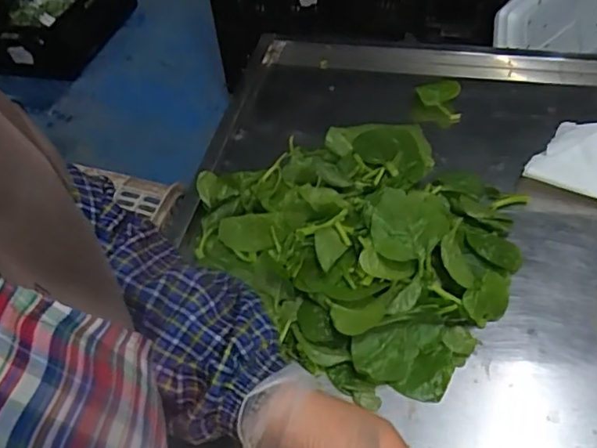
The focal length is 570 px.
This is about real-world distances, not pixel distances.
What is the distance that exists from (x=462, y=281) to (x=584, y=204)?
18.8cm

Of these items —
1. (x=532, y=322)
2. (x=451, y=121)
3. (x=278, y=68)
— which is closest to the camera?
(x=532, y=322)

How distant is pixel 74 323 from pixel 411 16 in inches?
62.00

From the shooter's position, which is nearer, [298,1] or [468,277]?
[468,277]

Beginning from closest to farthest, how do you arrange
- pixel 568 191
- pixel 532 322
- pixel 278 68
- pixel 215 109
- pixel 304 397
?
1. pixel 304 397
2. pixel 532 322
3. pixel 568 191
4. pixel 278 68
5. pixel 215 109

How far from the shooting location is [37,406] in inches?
8.45

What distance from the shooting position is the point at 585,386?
1.562ft

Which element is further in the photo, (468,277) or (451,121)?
(451,121)

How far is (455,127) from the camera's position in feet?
2.323

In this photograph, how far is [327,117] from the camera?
0.718m

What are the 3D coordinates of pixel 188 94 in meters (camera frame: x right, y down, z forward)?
(-0.440, -0.521, 2.290)

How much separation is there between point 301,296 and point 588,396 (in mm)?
261

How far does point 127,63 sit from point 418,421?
218.1 centimetres

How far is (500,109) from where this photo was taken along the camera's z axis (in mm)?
713

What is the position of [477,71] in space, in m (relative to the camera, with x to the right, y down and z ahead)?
(0.250, -0.212, 0.786)

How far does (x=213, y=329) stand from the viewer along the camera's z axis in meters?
0.379

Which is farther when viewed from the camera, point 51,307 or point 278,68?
point 278,68

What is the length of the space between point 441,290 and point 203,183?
284 millimetres

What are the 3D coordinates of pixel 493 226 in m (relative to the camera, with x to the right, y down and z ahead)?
(0.200, 0.003, 0.578)

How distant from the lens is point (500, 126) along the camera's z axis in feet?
2.265

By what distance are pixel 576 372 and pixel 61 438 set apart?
16.76 inches

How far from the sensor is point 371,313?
19.61 inches

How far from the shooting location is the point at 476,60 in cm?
77.5
